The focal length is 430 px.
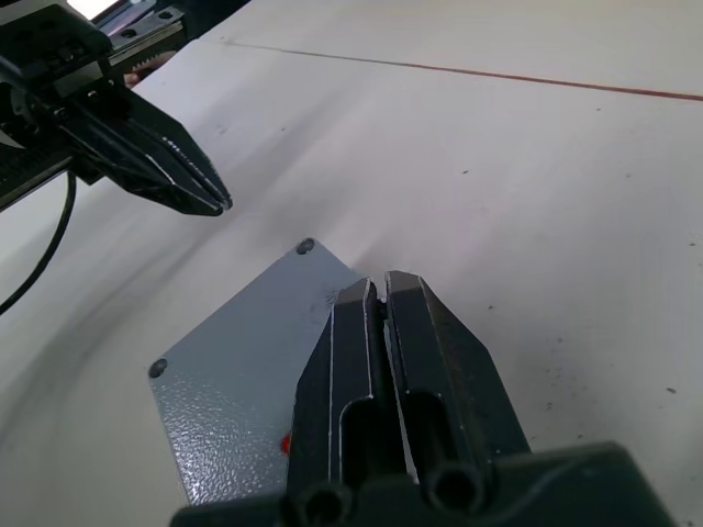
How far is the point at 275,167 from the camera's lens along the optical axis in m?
0.28

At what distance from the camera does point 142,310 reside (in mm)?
230

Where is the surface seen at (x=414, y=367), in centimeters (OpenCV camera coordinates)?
(1.0, 1.6, 6.6)

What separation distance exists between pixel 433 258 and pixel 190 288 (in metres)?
0.13

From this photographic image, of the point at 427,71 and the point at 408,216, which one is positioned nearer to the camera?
the point at 408,216

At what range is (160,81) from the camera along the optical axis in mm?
450

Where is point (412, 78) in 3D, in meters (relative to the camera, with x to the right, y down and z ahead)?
(0.045, -0.136, 0.318)

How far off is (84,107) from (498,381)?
0.543 feet

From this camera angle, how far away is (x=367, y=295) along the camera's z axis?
0.10 metres

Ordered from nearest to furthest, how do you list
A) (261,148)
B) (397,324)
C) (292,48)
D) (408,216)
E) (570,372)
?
(397,324) < (570,372) < (408,216) < (261,148) < (292,48)

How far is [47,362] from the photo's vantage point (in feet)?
0.73

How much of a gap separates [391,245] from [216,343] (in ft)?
0.34

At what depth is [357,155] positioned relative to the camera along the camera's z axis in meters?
0.27

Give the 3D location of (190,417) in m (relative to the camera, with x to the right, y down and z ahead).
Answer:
(-0.044, 0.043, 0.118)

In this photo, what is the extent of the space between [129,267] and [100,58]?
135mm

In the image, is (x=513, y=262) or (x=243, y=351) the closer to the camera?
(x=243, y=351)

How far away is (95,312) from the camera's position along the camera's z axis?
238mm

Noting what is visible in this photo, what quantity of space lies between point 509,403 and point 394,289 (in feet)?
0.10

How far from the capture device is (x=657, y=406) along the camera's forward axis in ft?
0.44

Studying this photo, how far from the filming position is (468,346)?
73mm

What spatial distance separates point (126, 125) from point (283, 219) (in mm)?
105

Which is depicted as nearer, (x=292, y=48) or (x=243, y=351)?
(x=243, y=351)

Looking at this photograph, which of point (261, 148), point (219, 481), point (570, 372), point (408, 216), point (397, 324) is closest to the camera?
point (397, 324)
